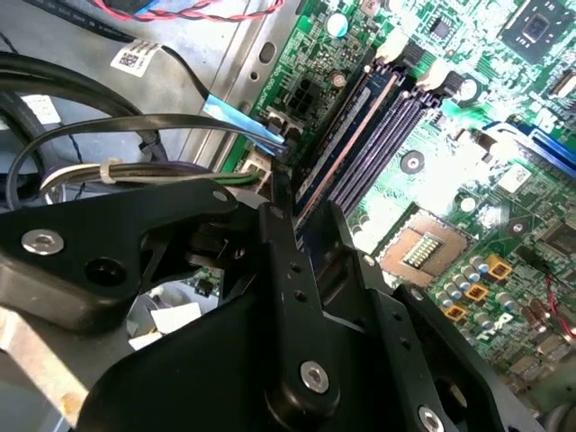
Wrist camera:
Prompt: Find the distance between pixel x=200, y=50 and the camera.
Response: 161 millimeters.

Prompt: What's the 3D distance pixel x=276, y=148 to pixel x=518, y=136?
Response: 107 millimeters.

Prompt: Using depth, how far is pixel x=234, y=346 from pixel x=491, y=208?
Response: 172 millimeters.

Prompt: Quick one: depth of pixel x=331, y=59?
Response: 152 millimeters.

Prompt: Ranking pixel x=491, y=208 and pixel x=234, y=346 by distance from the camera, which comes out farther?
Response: Pixel x=491, y=208.

